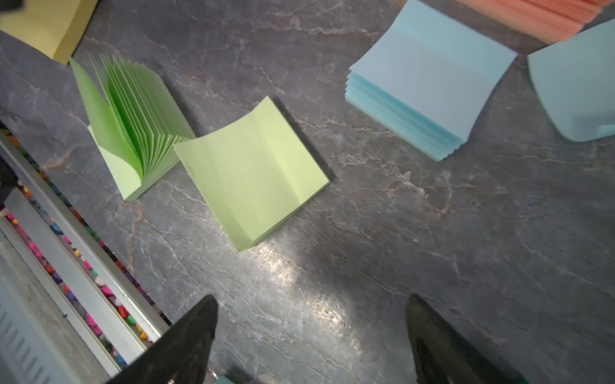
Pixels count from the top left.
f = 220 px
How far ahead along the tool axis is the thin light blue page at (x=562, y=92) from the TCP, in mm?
85mm
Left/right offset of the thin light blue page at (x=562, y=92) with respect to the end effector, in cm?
15.9cm to the right
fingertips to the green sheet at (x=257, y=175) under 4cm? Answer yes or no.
no
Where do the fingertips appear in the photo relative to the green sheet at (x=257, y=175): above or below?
below
